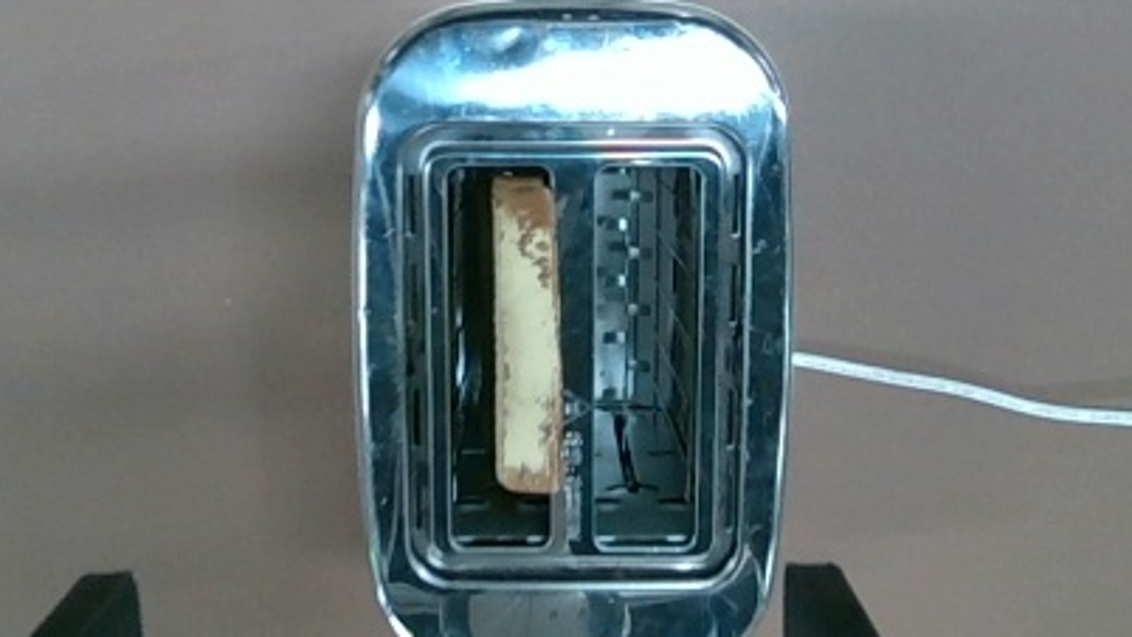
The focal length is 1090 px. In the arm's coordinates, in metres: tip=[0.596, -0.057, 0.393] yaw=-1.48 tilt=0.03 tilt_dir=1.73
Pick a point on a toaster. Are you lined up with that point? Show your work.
Toaster: pixel (573, 328)
Going straight down, the gripper lands at: (513, 305)
Error right in the picture ≈ 0.020 m
Error up in the picture ≈ -0.016 m
Picture right, in the arm's axes = (cos(yaw), sin(yaw)) = (cos(-1.48), sin(-1.48)) = (0.091, -0.996)
Picture up, in the arm's axes = (-sin(yaw), cos(yaw)) = (0.996, 0.091)
Move = error right × picture right + error up × picture up = 0.020 × (0.091, -0.996) + (-0.016) × (0.996, 0.091) = (-0.014, -0.021) m
New position = tip + move = (0.596, -0.057) + (-0.014, -0.021) = (0.582, -0.078) m
Length of the move = √((-0.014)² + (-0.021)²) = 0.025 m
Lined up (within 0.02 m)? 0.025 ≥ 0.02, so no
